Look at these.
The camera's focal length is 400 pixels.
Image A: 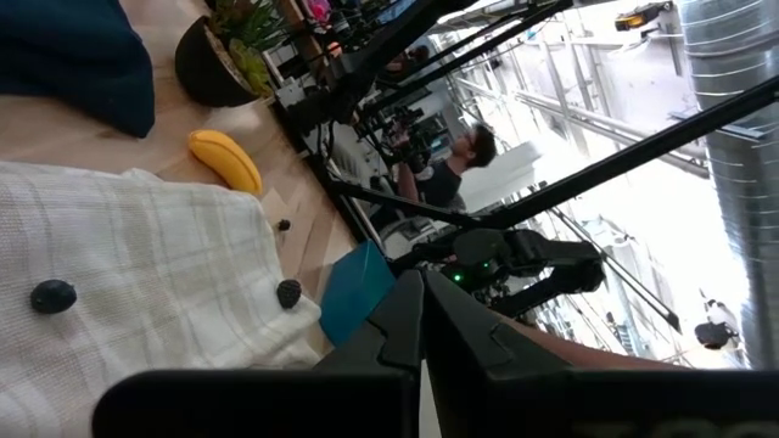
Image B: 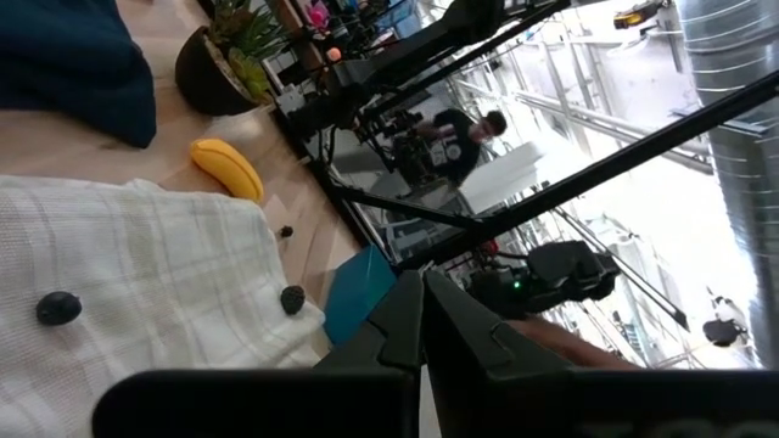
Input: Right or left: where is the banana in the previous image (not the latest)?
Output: left
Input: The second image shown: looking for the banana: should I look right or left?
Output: left
